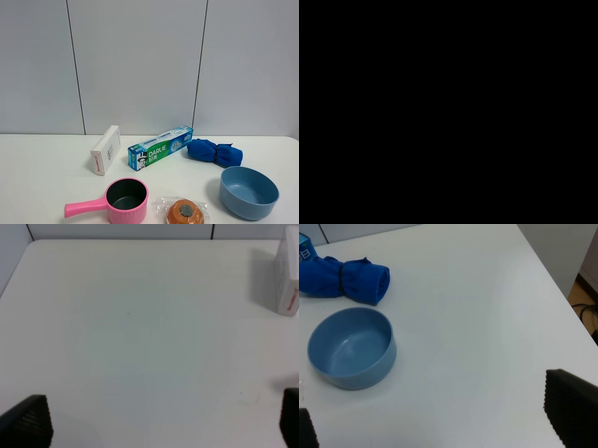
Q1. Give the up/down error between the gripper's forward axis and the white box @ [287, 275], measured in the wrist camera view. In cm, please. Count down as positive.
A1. -0.5

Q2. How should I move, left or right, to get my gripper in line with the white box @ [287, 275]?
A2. right

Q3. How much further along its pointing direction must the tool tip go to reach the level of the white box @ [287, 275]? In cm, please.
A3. 34.0

